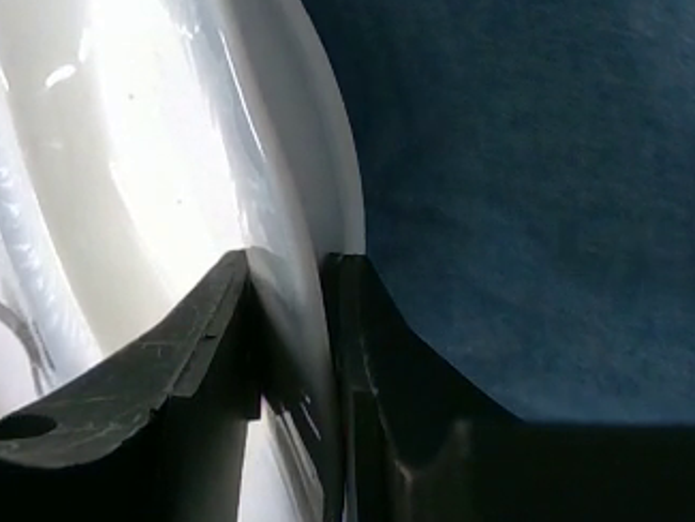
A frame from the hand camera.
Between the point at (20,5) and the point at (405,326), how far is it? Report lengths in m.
0.166 m
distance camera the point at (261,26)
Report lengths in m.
0.140 m
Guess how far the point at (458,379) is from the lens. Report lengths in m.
0.092 m
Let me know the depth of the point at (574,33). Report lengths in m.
0.130 m
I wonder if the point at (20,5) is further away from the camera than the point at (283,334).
yep
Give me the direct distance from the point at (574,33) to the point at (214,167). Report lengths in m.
0.098 m
